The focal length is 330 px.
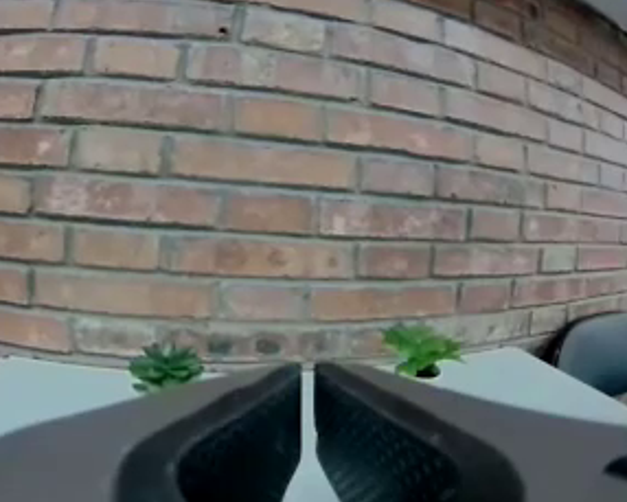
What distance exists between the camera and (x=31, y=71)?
0.940 feet

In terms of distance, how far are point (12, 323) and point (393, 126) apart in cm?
56.5

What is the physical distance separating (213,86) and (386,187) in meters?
0.254

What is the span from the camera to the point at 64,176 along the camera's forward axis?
1.063 feet

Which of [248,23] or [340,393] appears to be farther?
[248,23]

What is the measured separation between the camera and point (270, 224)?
1.298 feet

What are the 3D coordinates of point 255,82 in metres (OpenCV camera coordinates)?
(-0.070, -0.202, 0.359)

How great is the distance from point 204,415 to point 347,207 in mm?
360

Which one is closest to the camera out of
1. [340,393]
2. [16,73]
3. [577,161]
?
[340,393]

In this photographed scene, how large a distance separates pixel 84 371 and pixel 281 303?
0.867 feet

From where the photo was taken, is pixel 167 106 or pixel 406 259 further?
pixel 406 259

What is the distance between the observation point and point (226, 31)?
339 millimetres

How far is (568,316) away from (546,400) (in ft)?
0.977

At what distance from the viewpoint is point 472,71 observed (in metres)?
0.430

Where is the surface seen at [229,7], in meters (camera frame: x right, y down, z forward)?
(-0.104, -0.297, 0.332)

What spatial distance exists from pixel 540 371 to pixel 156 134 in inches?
24.67

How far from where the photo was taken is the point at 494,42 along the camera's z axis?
0.431 meters

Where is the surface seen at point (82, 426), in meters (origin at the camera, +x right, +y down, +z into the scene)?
(-0.052, 0.042, 0.064)

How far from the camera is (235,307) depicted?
40.4 centimetres

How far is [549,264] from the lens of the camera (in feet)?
1.752

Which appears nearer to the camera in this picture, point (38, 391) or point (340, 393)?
point (340, 393)

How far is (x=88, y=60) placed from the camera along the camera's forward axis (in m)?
0.304

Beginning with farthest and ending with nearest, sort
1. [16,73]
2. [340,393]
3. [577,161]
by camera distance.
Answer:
[577,161] > [16,73] > [340,393]
